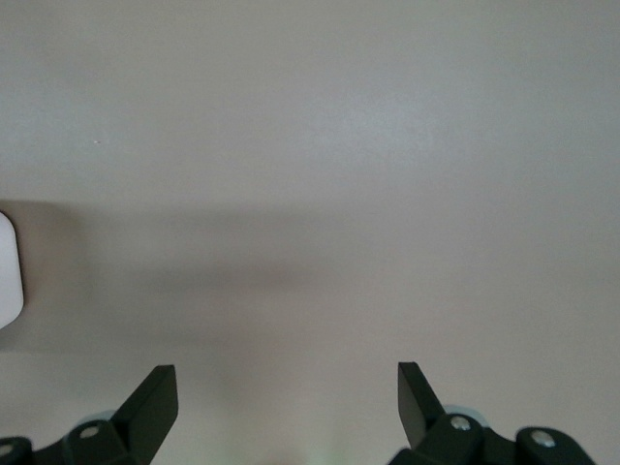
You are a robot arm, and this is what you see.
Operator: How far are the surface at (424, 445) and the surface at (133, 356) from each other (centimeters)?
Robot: 65 centimeters
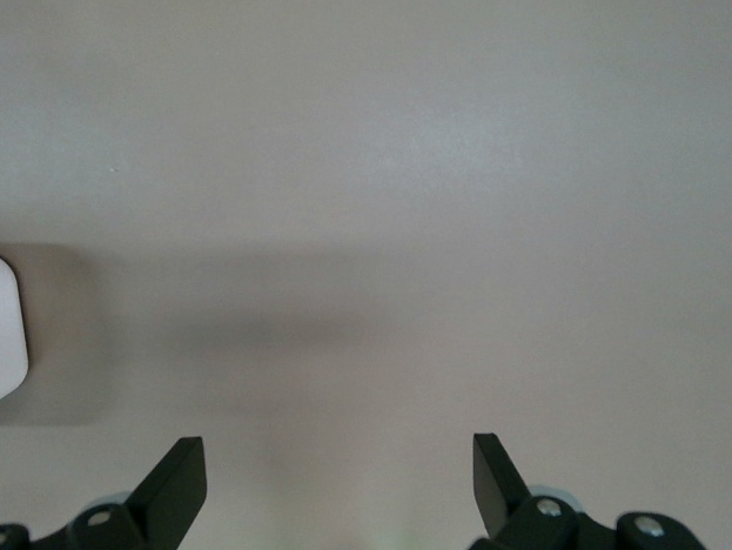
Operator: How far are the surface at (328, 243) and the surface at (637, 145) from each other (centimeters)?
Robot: 40 centimeters
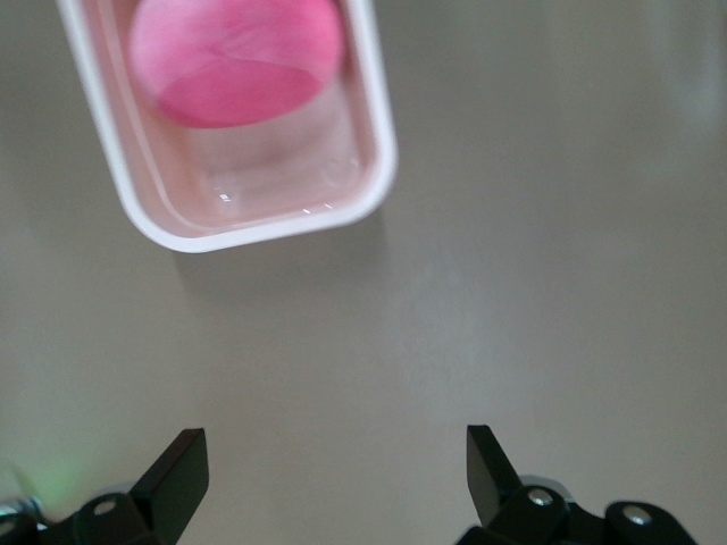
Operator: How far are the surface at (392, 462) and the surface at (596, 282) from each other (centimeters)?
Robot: 34 centimeters
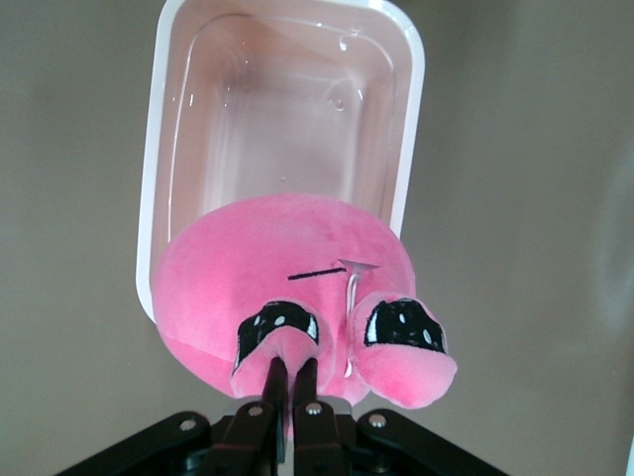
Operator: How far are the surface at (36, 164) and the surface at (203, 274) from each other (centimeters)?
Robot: 37 centimeters
